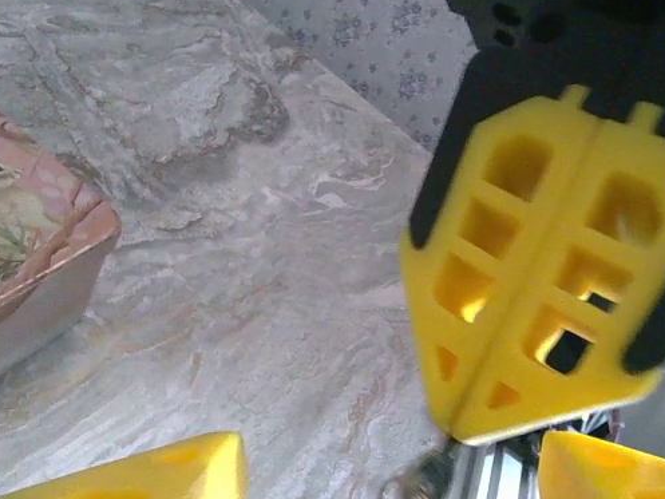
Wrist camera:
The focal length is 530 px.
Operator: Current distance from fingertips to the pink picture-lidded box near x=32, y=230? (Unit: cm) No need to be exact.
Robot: Around 22 centimeters
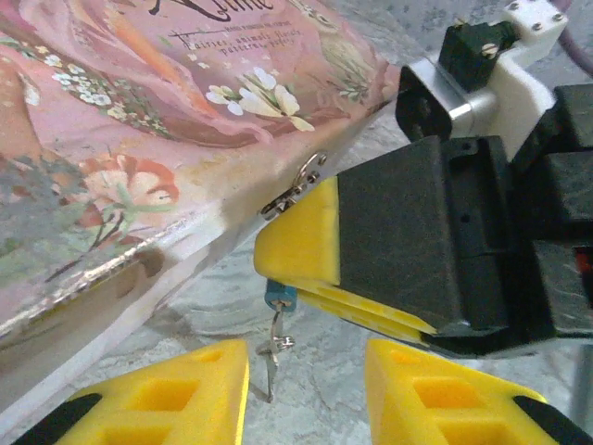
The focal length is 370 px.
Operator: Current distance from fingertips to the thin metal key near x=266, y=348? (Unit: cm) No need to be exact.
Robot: Around 8 centimeters
